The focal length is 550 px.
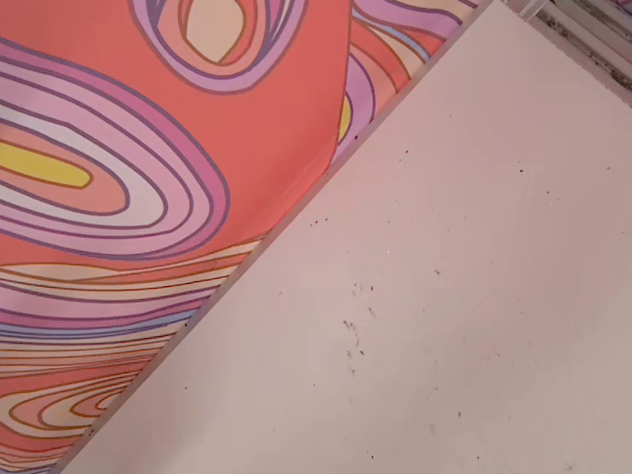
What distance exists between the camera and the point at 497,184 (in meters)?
0.454

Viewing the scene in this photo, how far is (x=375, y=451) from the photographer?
18.07 inches

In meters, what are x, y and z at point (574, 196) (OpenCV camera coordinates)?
(0.201, -0.029, 0.398)

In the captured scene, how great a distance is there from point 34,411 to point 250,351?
0.320m

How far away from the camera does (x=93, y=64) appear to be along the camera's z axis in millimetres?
517

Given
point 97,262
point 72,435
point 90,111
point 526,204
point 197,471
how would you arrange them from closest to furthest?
point 526,204
point 90,111
point 197,471
point 97,262
point 72,435

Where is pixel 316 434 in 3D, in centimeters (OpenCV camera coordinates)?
(0.6, 16.3, 51.0)

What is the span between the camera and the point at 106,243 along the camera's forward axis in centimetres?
64.0

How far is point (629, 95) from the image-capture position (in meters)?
0.394

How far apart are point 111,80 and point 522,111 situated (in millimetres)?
364

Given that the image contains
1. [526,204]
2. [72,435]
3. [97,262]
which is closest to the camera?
[526,204]

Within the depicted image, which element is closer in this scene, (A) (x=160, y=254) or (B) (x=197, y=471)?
(B) (x=197, y=471)

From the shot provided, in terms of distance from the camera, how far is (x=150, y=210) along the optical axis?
2.055 feet

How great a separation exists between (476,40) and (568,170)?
18.3 centimetres

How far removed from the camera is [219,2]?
0.505 m

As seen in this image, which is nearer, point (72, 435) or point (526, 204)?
point (526, 204)

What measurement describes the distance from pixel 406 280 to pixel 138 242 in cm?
31.0

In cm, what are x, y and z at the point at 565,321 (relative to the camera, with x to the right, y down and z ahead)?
(18.0, 5.8, 37.5)

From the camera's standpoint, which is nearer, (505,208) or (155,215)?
(505,208)

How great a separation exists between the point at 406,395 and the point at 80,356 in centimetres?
44.1

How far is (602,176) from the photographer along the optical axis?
0.386m

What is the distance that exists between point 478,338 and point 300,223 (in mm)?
261

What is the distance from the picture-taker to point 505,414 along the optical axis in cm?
38.8
